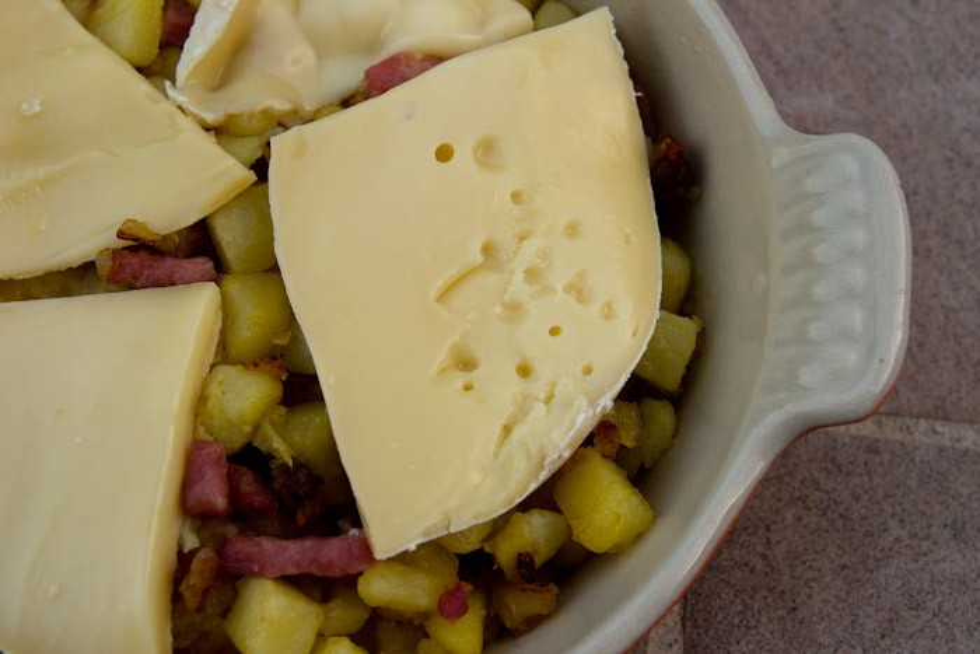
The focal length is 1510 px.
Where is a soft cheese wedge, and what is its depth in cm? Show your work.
Position in the image: (471, 270)
Endpoints: (395, 552), (534, 35)
Size in pixels = √((534 − 395)² + (552 − 35)²) = 535 px
Actual size ≈ 10.3 cm
Distance = focal length × actual size / size in pixels = 1510 × 10.3 / 535 = 29.1 cm
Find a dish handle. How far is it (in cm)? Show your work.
Position in the image: (835, 283)
Endpoints: (826, 423), (843, 135)
Size in pixels = √((843 − 826)² + (423 − 135)²) = 289 px
Actual size ≈ 5.2 cm
Distance = focal length × actual size / size in pixels = 1510 × 5.2 / 289 = 27.2 cm
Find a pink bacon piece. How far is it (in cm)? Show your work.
Position in the image: (297, 555)
Endpoints: (221, 558), (373, 555)
Size in pixels = √((373 − 221)² + (558 − 555)²) = 152 px
Actual size ≈ 2.8 cm
Distance = focal length × actual size / size in pixels = 1510 × 2.8 / 152 = 27.8 cm
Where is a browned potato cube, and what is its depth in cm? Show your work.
Position in the image: (601, 503)
Endpoints: (569, 460), (630, 542)
Size in pixels = √((630 − 569)² + (542 − 460)²) = 102 px
Actual size ≈ 2.0 cm
Distance = focal length × actual size / size in pixels = 1510 × 2.0 / 102 = 29.6 cm
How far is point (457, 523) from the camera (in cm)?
27.9
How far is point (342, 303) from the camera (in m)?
0.288
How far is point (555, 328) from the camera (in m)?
0.288
